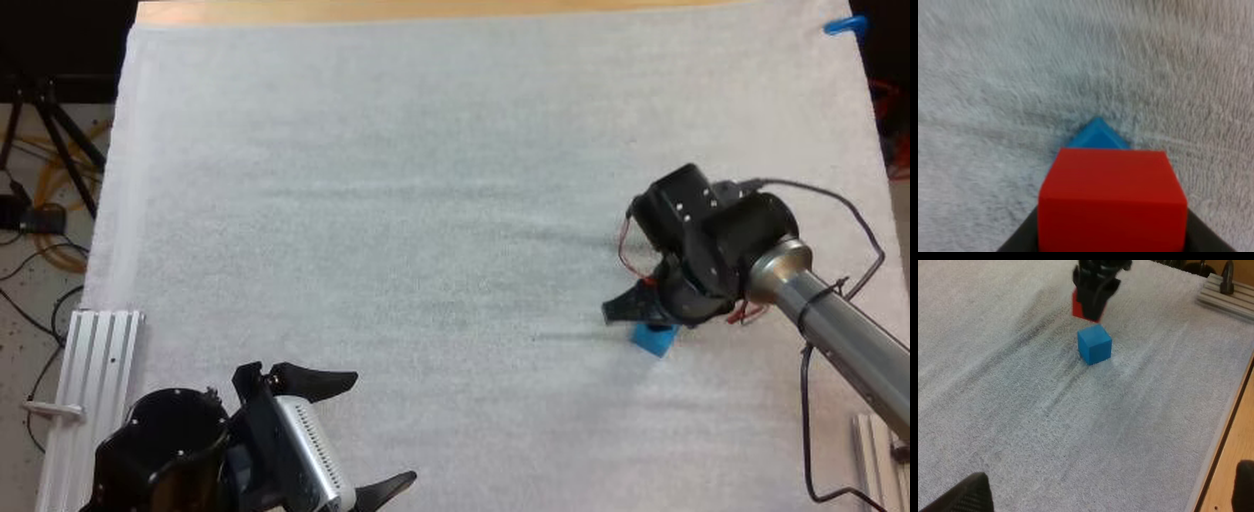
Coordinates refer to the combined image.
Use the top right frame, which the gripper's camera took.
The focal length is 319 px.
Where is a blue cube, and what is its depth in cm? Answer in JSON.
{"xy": [1098, 137], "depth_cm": 17.1}
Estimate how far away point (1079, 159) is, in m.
0.103
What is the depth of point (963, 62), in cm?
18.6
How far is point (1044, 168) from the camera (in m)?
0.202
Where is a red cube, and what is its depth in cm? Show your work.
Pixel: (1112, 202)
Edge pixels: (1039, 200), (1186, 200)
Size in the image = 1186 - 1039 = 147 px
True size: about 3.7 cm
Depth = focal length * true size / size in the image = 319 * 3.7 / 147 = 8.0 cm
